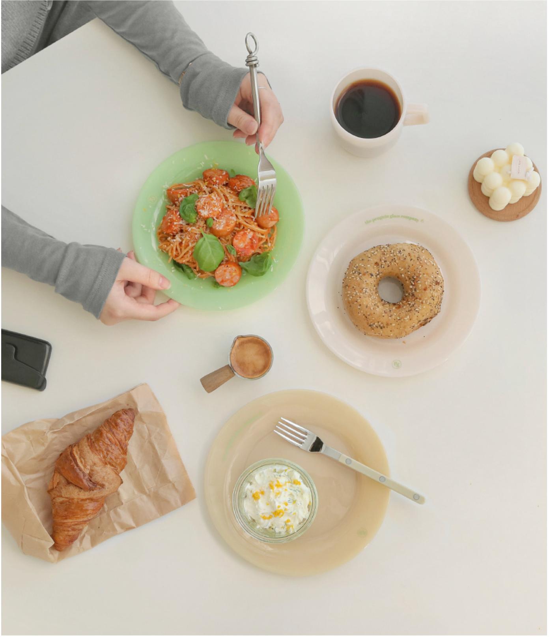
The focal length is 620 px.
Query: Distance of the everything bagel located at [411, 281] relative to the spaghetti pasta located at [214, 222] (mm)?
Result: 233
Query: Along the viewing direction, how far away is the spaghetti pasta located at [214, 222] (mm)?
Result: 700
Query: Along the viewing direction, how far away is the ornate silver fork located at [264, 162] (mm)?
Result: 686
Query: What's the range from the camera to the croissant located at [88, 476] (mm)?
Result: 665
